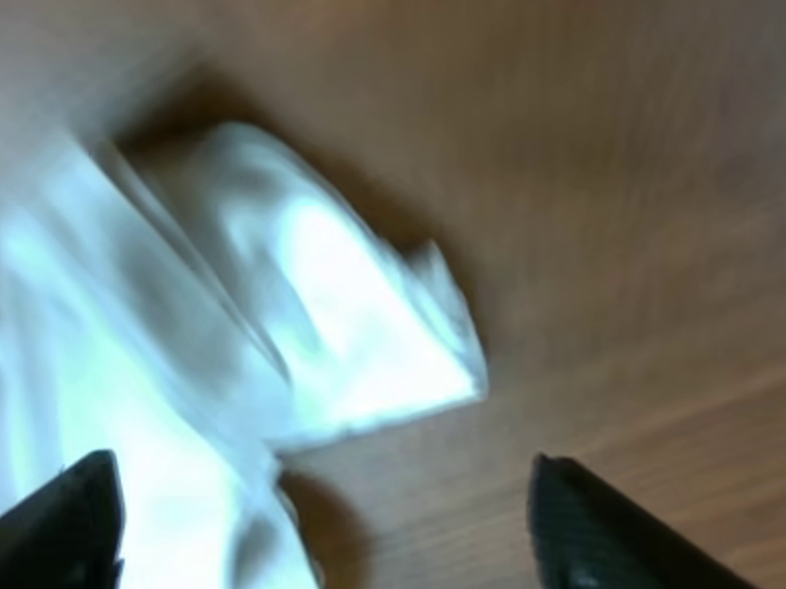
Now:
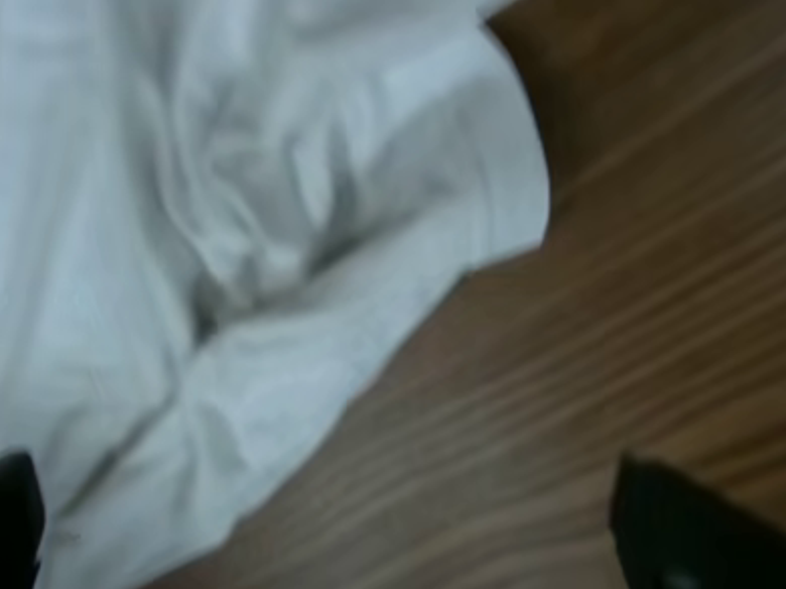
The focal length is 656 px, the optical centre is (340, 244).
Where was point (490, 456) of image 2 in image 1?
out of view
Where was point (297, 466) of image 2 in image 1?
out of view
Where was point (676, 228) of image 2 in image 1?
out of view
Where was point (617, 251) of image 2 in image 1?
out of view
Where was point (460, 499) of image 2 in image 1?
out of view
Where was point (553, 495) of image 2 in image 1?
out of view
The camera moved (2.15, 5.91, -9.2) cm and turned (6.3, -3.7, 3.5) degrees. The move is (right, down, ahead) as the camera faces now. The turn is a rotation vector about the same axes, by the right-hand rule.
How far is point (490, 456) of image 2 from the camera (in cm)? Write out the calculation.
Same point in image 1: out of view, so can't triangulate
Depth: about 27.6 cm
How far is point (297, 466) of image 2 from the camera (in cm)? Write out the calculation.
Same point in image 1: out of view, so can't triangulate
Depth: about 30.1 cm
